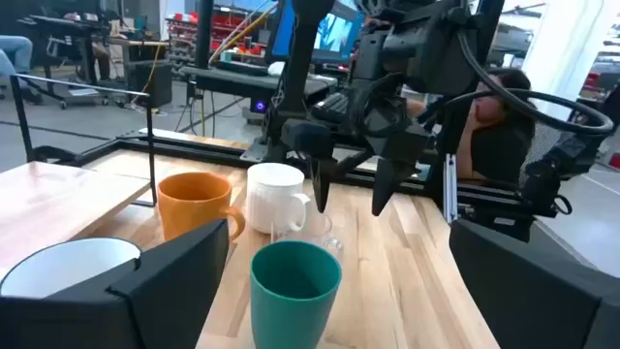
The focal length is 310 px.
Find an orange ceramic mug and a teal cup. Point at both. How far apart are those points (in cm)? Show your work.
Orange ceramic mug: pixel (195, 192), depth ≈ 42.9 cm
Teal cup: pixel (295, 268), depth ≈ 30.7 cm
Offset in the image plane ≈ 16.0 cm
Depth offset = 42.9 − 30.7 = 12.2 cm
Total distance = √(offset in the image plane² + depth offset²) = √(16.0² + 12.2²) = 20.1 cm
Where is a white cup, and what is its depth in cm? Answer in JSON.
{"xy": [276, 200], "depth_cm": 45.2}
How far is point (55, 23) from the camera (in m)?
3.709
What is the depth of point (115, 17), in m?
4.070
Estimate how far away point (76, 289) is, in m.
0.061
